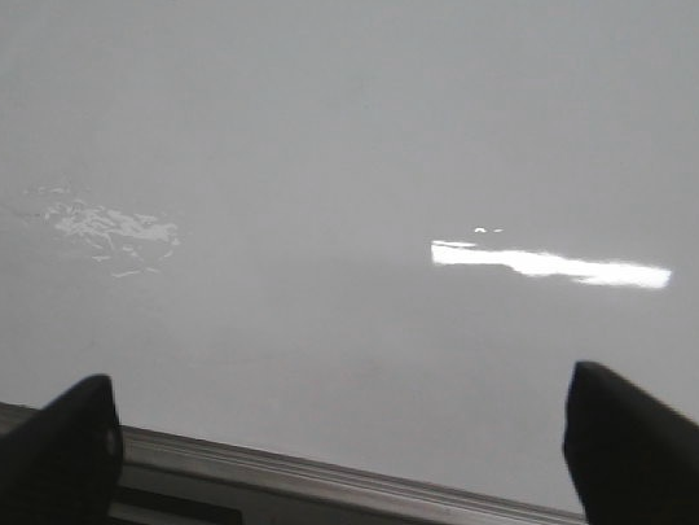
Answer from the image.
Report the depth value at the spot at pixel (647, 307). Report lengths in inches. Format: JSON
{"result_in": 12.0}
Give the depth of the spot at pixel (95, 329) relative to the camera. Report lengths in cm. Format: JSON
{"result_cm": 36.6}
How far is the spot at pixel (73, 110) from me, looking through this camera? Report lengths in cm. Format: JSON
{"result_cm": 37.1}
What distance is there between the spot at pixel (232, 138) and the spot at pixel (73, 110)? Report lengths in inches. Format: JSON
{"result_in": 4.0}
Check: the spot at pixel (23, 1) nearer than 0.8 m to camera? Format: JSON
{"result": true}
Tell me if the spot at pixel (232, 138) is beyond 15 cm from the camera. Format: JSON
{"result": true}
